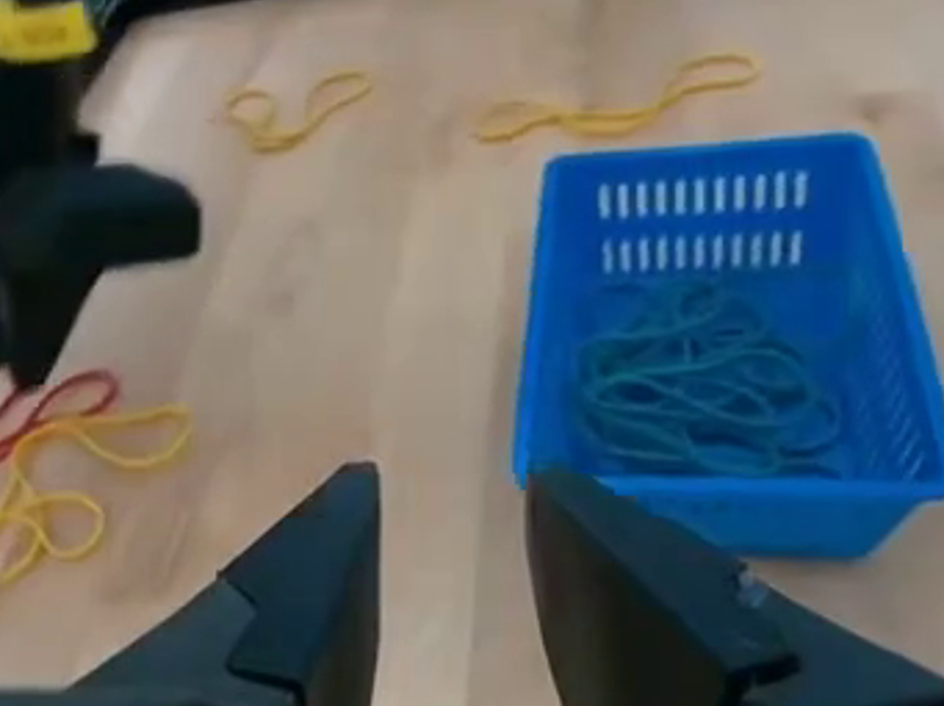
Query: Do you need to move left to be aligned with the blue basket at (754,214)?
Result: Nope
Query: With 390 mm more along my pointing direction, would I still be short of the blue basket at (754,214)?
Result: Nope
